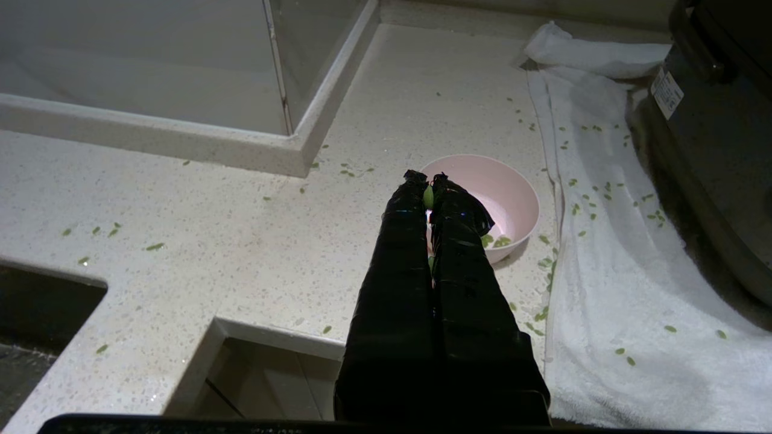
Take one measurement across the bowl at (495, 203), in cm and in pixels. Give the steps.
Physical size: about 10.4 cm
Endpoints: (458, 154), (523, 240)
Size in pixels = sqrt((523 - 458)^2 + (240 - 154)^2) = 108 px
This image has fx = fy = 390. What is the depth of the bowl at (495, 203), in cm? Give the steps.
Depth = focal length * physical size / size in pixels = 390 * 10.4 / 108 = 37.6 cm
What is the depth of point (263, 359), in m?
0.369
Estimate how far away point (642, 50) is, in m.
0.576
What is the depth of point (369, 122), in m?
0.497
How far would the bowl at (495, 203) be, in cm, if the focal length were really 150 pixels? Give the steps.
Depth = focal length * physical size / size in pixels = 150 * 10.4 / 108 = 14.4 cm
